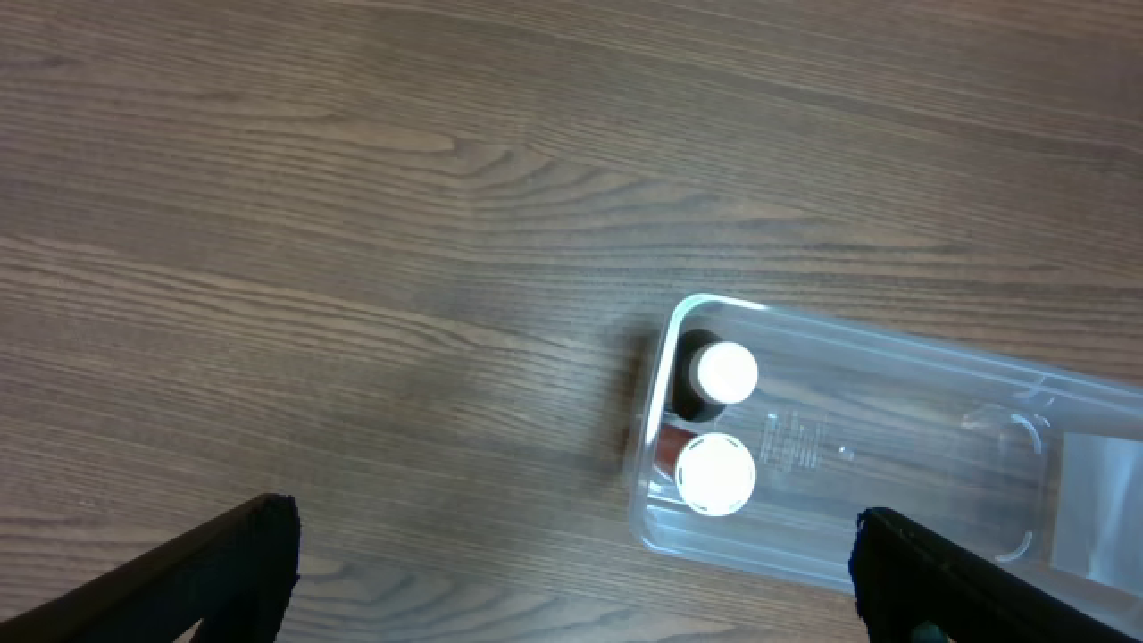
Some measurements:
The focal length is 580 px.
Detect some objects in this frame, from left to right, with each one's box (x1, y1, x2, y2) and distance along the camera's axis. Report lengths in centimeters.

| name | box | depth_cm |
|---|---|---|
| clear plastic bin | [629, 295, 1143, 638] | 40.4 |
| bottle with white cap | [670, 329, 759, 422] | 27.4 |
| bottle with white cap | [673, 432, 757, 518] | 24.1 |

